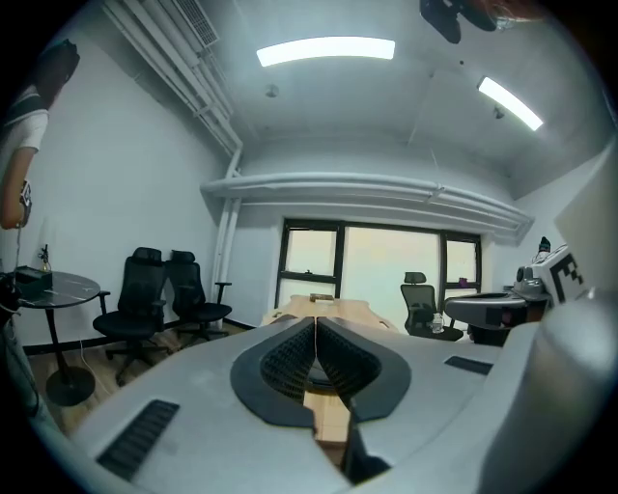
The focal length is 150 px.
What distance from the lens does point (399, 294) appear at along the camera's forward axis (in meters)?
1.876

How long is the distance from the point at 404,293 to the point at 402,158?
1.900 m

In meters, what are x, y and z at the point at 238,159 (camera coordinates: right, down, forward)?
(-1.063, -1.254, 1.779)

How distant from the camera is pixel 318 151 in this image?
6.345ft

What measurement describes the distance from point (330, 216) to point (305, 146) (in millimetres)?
1182

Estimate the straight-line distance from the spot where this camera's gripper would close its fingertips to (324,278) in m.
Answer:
2.026

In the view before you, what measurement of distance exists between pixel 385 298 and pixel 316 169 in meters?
2.076

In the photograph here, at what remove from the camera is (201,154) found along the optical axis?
5.106 feet

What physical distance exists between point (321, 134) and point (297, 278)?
7.507ft

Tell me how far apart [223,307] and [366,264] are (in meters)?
1.962

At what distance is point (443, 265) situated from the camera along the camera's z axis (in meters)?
1.782

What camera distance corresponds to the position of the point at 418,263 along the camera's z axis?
6.260ft

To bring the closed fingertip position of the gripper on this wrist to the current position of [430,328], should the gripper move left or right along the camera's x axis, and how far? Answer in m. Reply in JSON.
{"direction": "right", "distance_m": 1.283}

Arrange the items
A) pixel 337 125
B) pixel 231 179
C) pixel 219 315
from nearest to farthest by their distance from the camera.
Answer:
1. pixel 219 315
2. pixel 231 179
3. pixel 337 125

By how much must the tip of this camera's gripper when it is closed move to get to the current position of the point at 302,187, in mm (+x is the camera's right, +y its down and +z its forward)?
(-122, -764, 1561)

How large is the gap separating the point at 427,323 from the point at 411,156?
2.272 m

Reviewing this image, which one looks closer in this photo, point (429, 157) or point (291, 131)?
point (429, 157)

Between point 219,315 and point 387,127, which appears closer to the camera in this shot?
point 219,315

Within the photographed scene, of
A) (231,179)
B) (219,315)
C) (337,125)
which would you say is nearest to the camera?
(219,315)

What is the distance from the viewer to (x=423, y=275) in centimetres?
176.7

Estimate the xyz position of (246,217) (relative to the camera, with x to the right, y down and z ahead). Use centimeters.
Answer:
(-100.9, -45.4, 211.6)

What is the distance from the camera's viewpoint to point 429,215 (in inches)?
67.30

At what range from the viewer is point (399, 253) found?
6.497 feet

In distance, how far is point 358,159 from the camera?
182.6 centimetres

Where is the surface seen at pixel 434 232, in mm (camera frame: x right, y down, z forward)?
(1924, -236, 1912)

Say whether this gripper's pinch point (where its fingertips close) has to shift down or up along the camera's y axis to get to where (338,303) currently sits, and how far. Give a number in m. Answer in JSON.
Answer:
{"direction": "down", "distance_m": 0.468}
